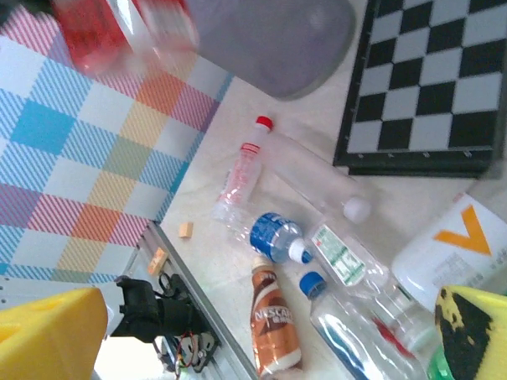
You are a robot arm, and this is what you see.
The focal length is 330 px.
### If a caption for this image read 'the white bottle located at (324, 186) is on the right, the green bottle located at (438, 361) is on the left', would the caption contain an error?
yes

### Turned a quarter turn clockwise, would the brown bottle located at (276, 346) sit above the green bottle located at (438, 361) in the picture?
yes

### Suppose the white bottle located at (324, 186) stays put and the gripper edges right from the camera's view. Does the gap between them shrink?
yes

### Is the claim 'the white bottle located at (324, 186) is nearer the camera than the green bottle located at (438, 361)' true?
no

